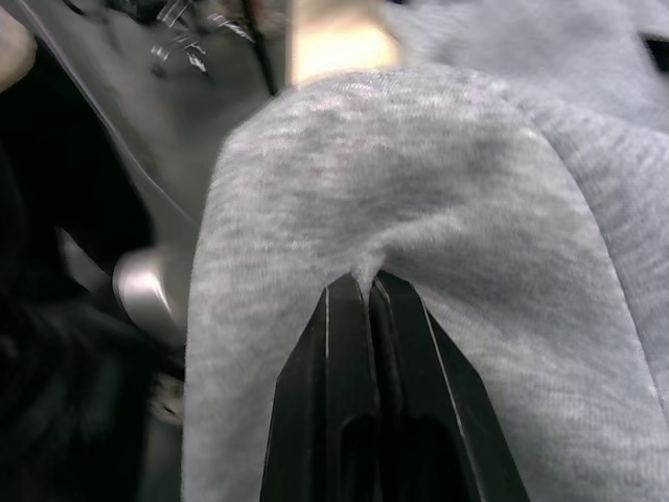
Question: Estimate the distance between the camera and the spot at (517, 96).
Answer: 0.101 meters

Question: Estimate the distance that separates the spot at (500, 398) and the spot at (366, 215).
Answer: 0.048 meters

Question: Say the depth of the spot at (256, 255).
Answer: 0.089 meters

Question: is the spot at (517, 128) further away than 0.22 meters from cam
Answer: no

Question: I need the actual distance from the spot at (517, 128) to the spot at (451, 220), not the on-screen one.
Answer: 0.027 meters

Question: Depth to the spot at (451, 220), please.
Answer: 0.090 meters

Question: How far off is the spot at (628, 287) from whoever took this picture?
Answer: 0.096 meters

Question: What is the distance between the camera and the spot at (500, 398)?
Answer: 0.085 meters

